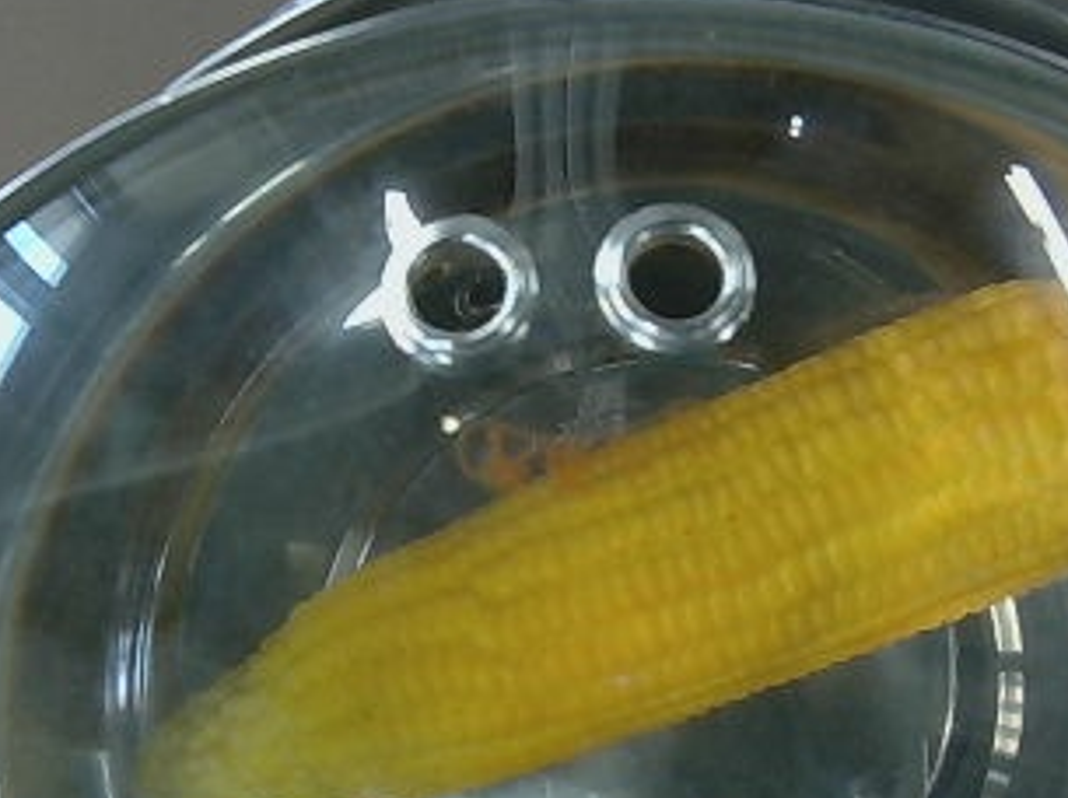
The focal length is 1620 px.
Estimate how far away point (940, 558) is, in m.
0.252
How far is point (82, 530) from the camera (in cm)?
23.5
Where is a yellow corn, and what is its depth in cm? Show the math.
Pixel: (950, 460)
Edges: (597, 448), (702, 711)
Size in pixels = √((702 - 597)² + (711 - 448)²) = 283 px
Real size ≈ 4.6 cm
Depth = focal length · real size / size in pixels = 1620 · 4.6 / 283 = 26.3 cm
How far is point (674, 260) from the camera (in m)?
0.251
